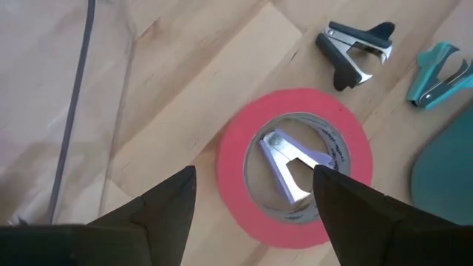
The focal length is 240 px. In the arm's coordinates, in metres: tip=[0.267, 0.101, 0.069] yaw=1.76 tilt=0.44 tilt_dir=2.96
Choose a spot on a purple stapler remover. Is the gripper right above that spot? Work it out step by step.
Purple stapler remover: pixel (278, 152)
Going straight down, the gripper lands at: (236, 165)
Error right in the image: about 0.035 m
Error up in the image: about 0.009 m
Image right, in the arm's axes = (cos(yaw), sin(yaw)) = (cos(1.76), sin(1.76)) = (-0.188, 0.982)
Image up, in the arm's axes = (-sin(yaw), cos(yaw)) = (-0.982, -0.188)
Move = error right * image right + error up * image up = 0.035 * (-0.188, 0.982) + 0.009 * (-0.982, -0.188) = (-0.015, 0.033) m
Goal = tip + move = (0.267, 0.101) + (-0.015, 0.033) = (0.252, 0.134) m
Distance to move = sqrt((-0.015)^2 + 0.033^2) = 0.036 m
Lined up (within 0.02 m)? 0.036 >= 0.02, so no
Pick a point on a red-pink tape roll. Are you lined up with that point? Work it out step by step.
Red-pink tape roll: pixel (244, 193)
Going straight down, the gripper lands at: (236, 165)
Error right in the image: about 0.005 m
Error up in the image: about -0.019 m
Image right, in the arm's axes = (cos(yaw), sin(yaw)) = (cos(1.76), sin(1.76)) = (-0.188, 0.982)
Image up, in the arm's axes = (-sin(yaw), cos(yaw)) = (-0.982, -0.188)
Move = error right * image right + error up * image up = 0.005 * (-0.188, 0.982) + (-0.019) * (-0.982, -0.188) = (0.018, 0.008) m
Goal = tip + move = (0.267, 0.101) + (0.018, 0.008) = (0.285, 0.109) m
Distance to move = sqrt(0.018^2 + 0.008^2) = 0.01970 m
Lined up (within 0.02 m)? 0.01970 < 0.02, so yes
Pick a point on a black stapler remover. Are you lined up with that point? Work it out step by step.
Black stapler remover: pixel (339, 56)
Going straight down, the gripper lands at: (236, 165)
Error right in the image: about 0.085 m
Error up in the image: about 0.086 m
Image right, in the arm's axes = (cos(yaw), sin(yaw)) = (cos(1.76), sin(1.76)) = (-0.188, 0.982)
Image up, in the arm's axes = (-sin(yaw), cos(yaw)) = (-0.982, -0.188)
Move = error right * image right + error up * image up = 0.085 * (-0.188, 0.982) + 0.086 * (-0.982, -0.188) = (-0.100, 0.067) m
Goal = tip + move = (0.267, 0.101) + (-0.100, 0.067) = (0.167, 0.168) m
Distance to move = sqrt((-0.100)^2 + 0.067^2) = 0.120 m
Lined up (within 0.02 m)? 0.120 >= 0.02, so no
